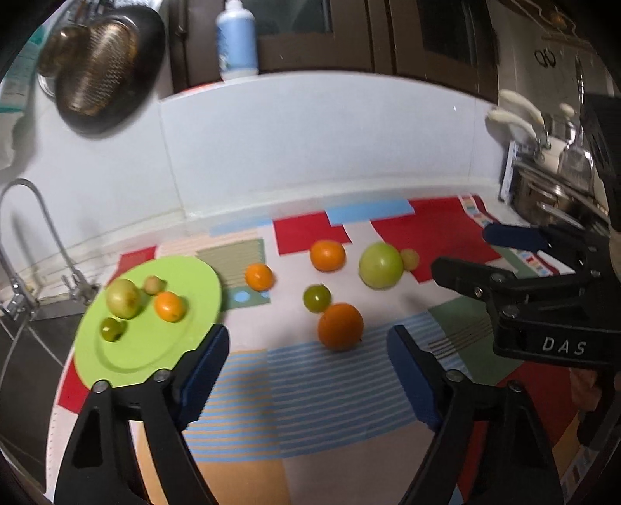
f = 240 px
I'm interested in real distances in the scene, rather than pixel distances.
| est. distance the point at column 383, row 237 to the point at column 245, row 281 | 206 mm |
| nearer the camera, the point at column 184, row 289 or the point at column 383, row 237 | The point at column 184, row 289 |
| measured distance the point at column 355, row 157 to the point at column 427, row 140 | 157 mm |
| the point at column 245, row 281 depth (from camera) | 286 mm |
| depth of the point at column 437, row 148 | 378 mm |
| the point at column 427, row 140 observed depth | 366 mm |
